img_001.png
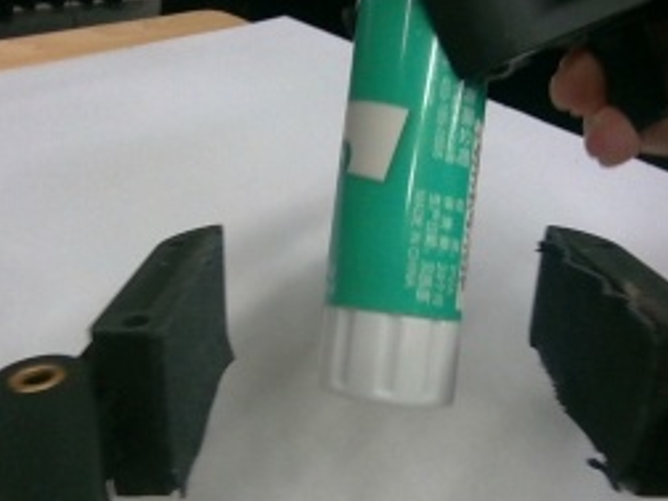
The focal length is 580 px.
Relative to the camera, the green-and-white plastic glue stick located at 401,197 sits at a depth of ten centimetres.
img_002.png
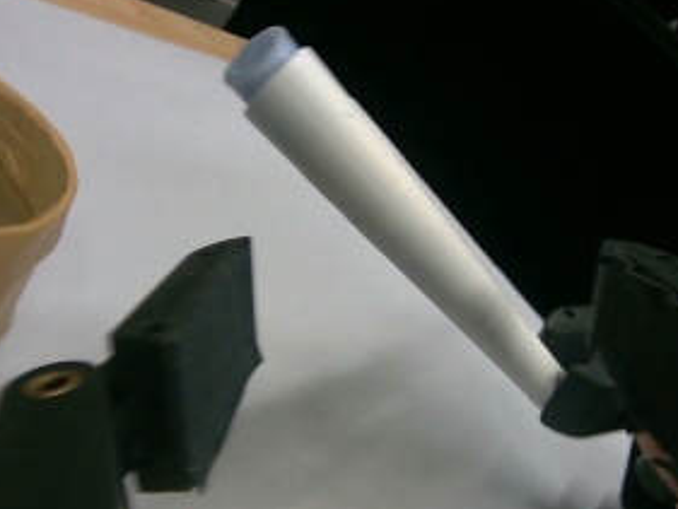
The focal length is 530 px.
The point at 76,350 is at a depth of nineteen centimetres.
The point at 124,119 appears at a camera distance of thirty centimetres.
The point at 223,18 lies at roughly two hundred thirty-nine centimetres from the camera.
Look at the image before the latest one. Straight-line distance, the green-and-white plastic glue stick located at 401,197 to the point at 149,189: twenty-four centimetres.
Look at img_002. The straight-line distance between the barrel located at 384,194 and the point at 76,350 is sixteen centimetres.
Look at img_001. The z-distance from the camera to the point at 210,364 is nine centimetres.
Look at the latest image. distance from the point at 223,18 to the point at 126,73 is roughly two hundred twenty-nine centimetres
